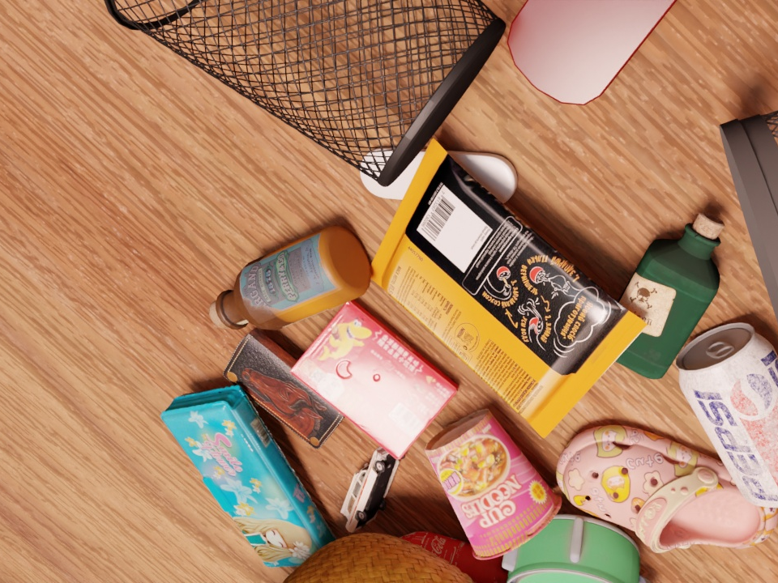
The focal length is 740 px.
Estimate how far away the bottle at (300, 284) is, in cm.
67.6
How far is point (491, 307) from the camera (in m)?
0.600
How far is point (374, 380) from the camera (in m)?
0.686
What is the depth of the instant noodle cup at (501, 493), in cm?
68.6
